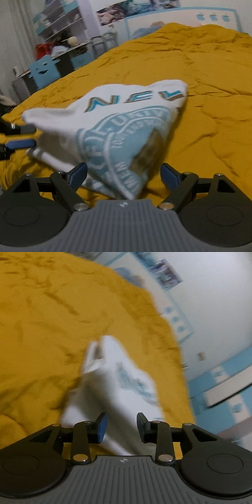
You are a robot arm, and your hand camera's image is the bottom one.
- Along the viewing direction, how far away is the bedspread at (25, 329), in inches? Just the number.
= 6.4
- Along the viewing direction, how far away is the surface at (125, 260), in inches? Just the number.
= 56.3
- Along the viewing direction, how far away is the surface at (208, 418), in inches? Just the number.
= 63.8
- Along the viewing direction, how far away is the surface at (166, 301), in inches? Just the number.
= 67.4
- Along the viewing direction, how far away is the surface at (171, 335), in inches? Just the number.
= 62.0
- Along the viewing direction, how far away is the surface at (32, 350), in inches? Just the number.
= 6.1
